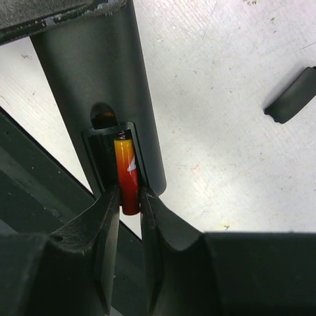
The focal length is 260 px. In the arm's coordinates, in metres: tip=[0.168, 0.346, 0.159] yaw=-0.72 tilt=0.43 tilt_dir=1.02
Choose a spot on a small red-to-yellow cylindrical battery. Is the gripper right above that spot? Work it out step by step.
Small red-to-yellow cylindrical battery: pixel (126, 165)
Going straight down, the gripper lands at: (129, 189)
Offset right in the image ≈ -0.001 m
Offset up in the image ≈ 0.019 m
Image right, in the arm's axes = (cos(yaw), sin(yaw)) = (cos(-0.72), sin(-0.72)) = (0.752, -0.659)
Image up, in the arm's axes = (-sin(yaw), cos(yaw)) = (0.659, 0.752)
Move = offset right · image right + offset up · image up = -0.001 · (0.752, -0.659) + 0.019 · (0.659, 0.752) = (0.012, 0.015) m
Target = tip + move = (0.168, 0.346) + (0.012, 0.015) = (0.180, 0.361) m
Distance to move = √(0.012² + 0.015²) = 0.019 m
Lined up (within 0.02 m)? 0.019 < 0.02, so yes
